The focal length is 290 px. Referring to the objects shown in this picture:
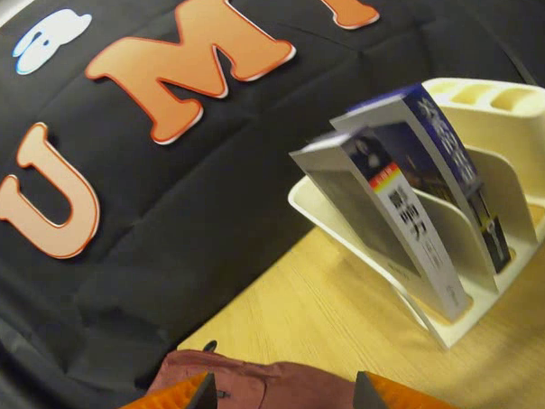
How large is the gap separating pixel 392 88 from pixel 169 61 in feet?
1.66

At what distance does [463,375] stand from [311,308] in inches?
12.32

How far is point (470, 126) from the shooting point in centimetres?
30.6

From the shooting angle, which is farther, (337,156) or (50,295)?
(50,295)

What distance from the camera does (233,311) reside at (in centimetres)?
68.1

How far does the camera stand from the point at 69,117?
19.58 inches

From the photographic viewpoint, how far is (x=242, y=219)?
0.68 metres

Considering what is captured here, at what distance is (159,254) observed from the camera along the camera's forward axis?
0.64 m

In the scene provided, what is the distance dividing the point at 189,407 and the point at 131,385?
2.501 ft

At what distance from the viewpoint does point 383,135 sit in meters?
0.27

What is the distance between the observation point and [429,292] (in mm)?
251

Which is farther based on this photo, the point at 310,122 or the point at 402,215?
the point at 310,122

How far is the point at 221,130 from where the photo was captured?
1.935 ft

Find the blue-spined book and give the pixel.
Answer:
(440, 155)

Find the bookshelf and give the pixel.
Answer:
[512,126]

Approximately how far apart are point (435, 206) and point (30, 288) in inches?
37.20

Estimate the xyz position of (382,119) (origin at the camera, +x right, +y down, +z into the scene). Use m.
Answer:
(0.103, -0.096, 0.254)

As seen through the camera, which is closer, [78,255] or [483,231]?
[483,231]

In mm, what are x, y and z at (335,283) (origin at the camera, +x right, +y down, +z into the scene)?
(114, 159, 496)
